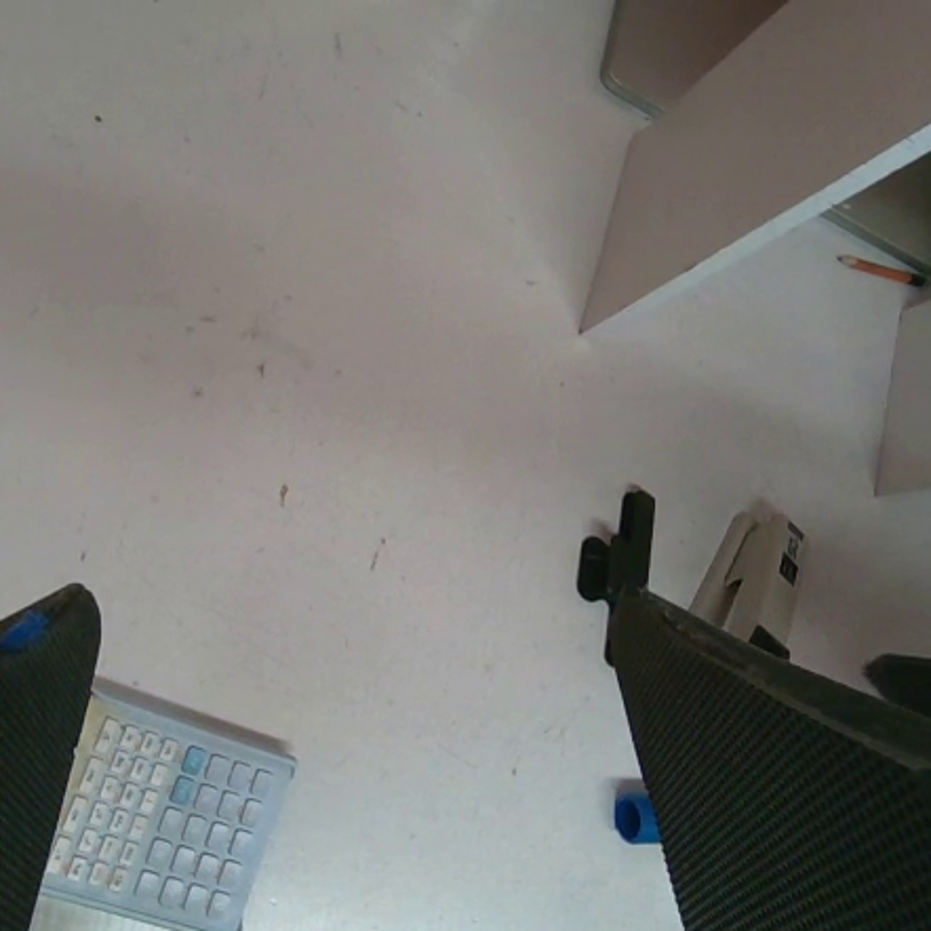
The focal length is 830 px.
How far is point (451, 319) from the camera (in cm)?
45.4
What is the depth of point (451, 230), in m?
0.463
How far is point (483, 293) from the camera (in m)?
0.464
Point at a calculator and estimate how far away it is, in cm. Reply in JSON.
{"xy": [173, 801], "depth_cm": 35.1}
